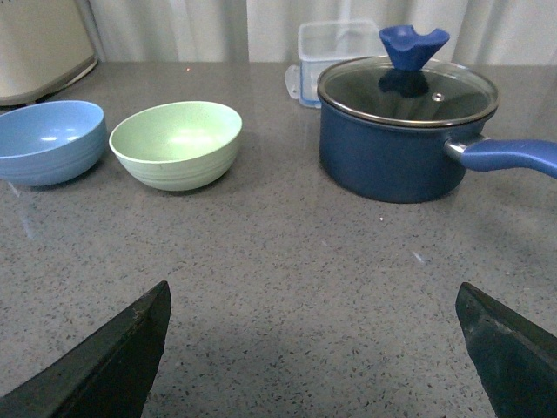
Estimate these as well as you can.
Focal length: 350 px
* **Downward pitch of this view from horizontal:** 39°
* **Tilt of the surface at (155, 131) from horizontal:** 72°
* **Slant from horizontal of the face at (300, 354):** 0°
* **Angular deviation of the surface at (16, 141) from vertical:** 26°
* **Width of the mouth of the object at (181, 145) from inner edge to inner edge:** 0.122 metres
